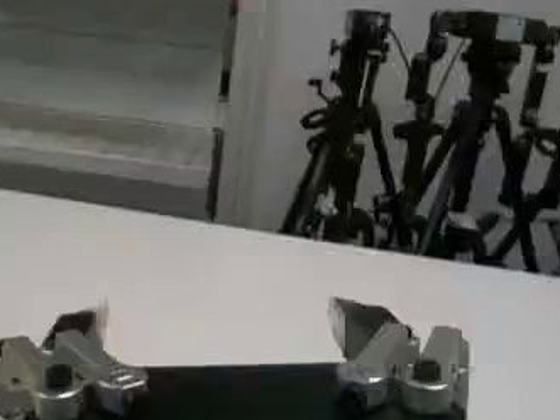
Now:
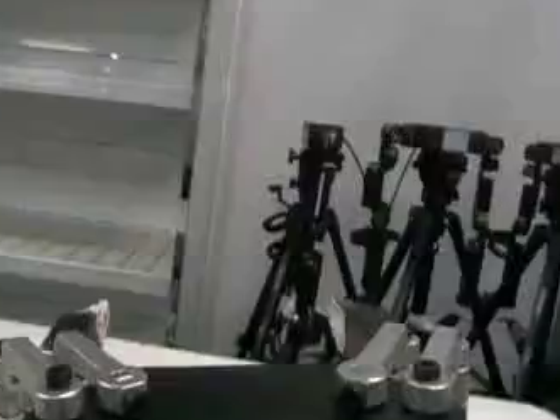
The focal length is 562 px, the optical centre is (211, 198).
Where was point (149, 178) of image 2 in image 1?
[187, 75]
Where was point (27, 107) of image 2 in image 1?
[59, 1]
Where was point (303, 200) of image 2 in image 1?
[344, 93]
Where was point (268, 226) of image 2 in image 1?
[305, 123]
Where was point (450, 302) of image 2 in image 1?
[492, 200]
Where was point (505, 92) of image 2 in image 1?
out of view
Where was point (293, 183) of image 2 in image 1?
[334, 76]
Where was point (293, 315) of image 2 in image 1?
[331, 210]
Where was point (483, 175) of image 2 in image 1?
[535, 68]
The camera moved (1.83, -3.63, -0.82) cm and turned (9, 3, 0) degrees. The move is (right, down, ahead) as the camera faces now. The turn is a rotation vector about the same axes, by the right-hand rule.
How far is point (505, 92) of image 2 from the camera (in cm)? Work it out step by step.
Same point in image 1: out of view, so can't triangulate
Depth by eye: about 152.3 cm
